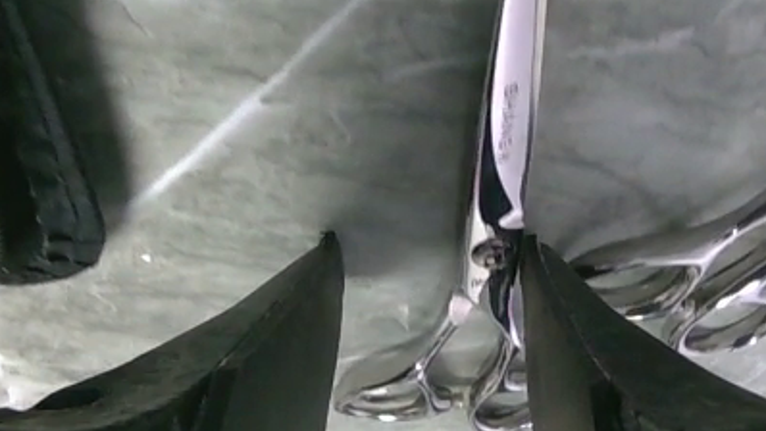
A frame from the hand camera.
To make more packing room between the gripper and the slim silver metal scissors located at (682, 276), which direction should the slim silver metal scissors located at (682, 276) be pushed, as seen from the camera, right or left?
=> right
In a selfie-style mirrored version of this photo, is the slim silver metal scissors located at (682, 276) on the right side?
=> no
